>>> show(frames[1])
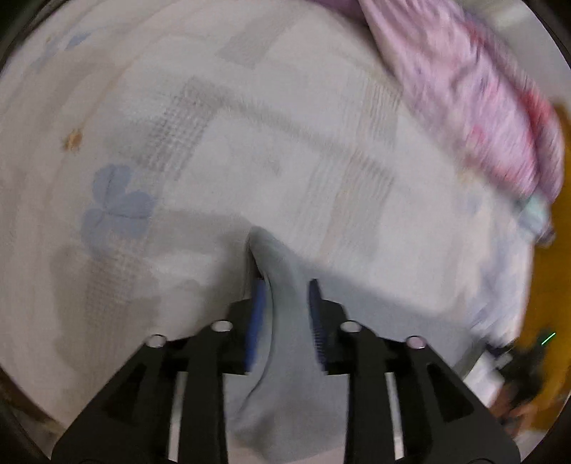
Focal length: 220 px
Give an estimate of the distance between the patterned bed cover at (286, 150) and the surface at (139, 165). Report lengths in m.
0.150 m
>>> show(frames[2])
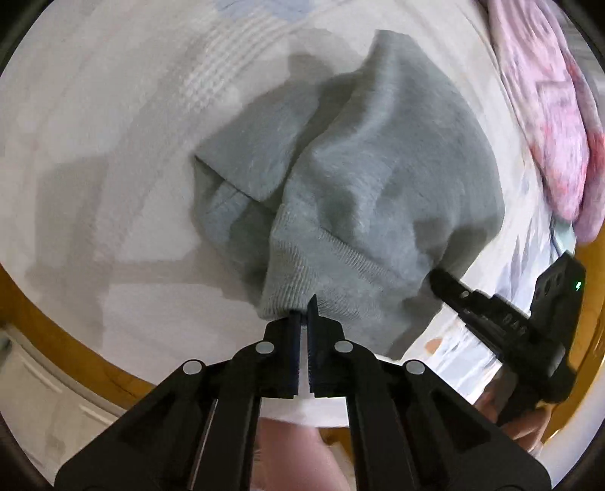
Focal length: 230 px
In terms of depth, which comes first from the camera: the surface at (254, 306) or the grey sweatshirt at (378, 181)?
The grey sweatshirt at (378, 181)
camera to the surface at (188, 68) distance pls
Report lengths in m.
0.103 m
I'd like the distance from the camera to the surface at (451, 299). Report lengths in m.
0.157 m
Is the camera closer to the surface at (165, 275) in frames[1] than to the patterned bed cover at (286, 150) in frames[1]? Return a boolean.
True
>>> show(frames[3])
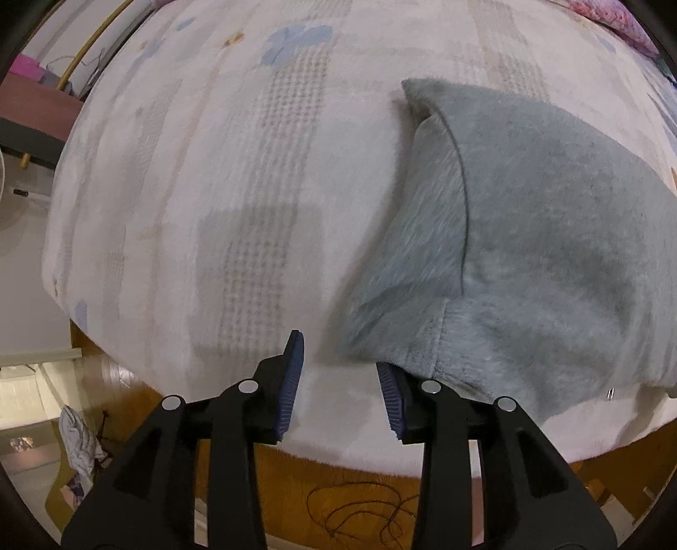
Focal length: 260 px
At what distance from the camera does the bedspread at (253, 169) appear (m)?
0.191 m
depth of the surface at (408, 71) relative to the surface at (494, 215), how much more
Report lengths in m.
0.038 m
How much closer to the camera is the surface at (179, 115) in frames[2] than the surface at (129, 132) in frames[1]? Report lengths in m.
0.056 m
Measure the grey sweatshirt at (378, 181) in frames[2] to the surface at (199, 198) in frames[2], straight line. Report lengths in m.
0.110 m
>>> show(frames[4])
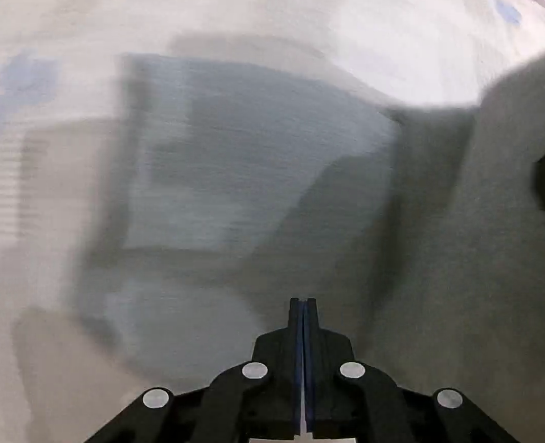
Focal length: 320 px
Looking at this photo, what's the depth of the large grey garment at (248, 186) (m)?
0.186 m
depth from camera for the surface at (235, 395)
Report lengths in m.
0.067 m
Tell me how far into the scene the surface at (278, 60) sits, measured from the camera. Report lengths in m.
0.193 m
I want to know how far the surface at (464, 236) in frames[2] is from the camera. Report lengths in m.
0.180 m
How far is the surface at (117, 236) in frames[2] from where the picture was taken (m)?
0.122 m
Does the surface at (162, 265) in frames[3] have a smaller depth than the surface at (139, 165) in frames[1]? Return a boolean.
False
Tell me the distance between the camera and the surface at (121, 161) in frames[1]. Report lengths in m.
0.166 m
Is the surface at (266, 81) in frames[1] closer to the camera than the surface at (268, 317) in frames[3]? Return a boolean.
False
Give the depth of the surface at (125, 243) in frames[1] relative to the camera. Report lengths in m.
0.165 m
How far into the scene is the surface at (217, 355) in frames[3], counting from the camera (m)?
0.194 m
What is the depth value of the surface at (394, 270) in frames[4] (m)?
0.198 m
